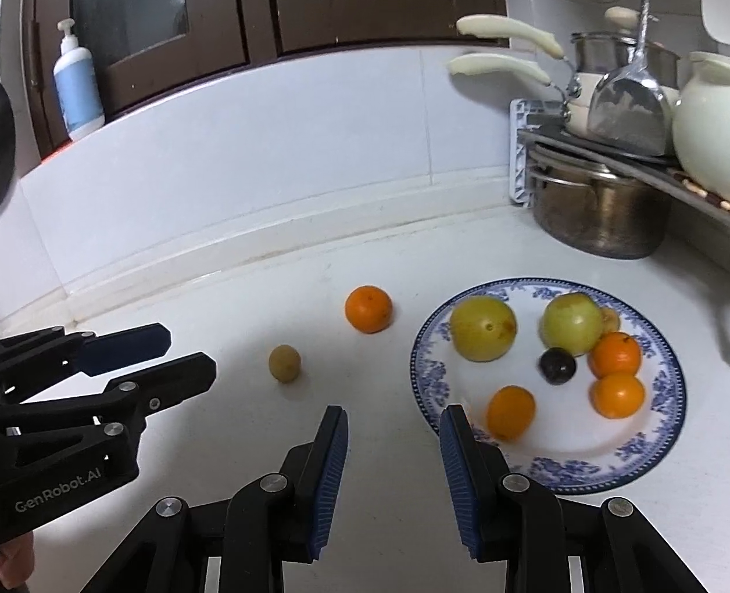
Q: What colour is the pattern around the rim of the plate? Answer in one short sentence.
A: The pattern on the rim is blue.
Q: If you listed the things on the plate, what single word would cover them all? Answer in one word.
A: Fruit
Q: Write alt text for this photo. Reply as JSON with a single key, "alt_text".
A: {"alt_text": "Black gripper jaws over a white kitchen counter with a patterned plate of fruit, two loose fruits beside it, and pots at the back right."}
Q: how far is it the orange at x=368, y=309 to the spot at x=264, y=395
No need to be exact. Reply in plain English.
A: roughly 109 mm
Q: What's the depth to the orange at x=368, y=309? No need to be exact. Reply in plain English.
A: Estimated at 291 mm.
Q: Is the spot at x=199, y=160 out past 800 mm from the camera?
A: no
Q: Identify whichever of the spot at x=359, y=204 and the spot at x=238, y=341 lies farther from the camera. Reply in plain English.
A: The spot at x=359, y=204 is more distant.
